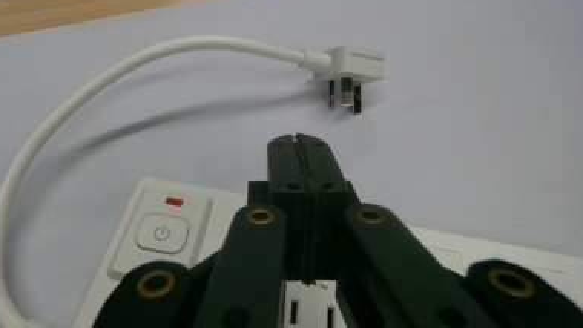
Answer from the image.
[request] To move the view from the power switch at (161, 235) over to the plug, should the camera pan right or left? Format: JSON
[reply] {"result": "right"}
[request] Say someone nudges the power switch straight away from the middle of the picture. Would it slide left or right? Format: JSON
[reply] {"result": "left"}
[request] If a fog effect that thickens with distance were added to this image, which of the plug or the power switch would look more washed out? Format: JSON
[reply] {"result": "the plug"}
